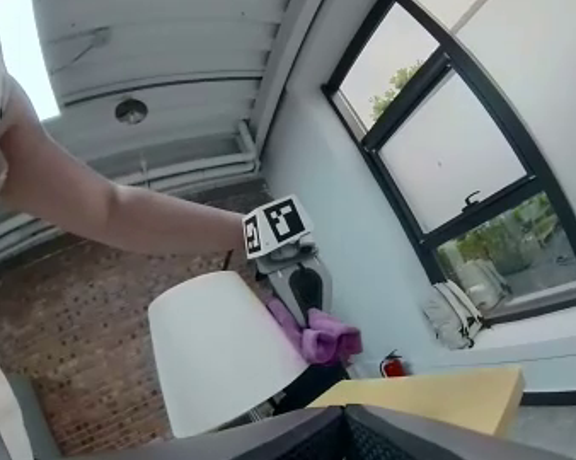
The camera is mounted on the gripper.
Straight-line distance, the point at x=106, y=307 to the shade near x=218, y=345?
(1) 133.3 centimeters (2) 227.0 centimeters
(2)

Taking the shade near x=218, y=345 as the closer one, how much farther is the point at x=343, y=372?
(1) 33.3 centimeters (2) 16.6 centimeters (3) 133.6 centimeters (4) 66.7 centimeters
(3)

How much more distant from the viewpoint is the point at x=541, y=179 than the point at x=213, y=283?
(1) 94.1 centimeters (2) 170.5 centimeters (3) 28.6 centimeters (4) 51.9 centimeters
(4)

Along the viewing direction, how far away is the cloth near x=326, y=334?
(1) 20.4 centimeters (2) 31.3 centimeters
(2)

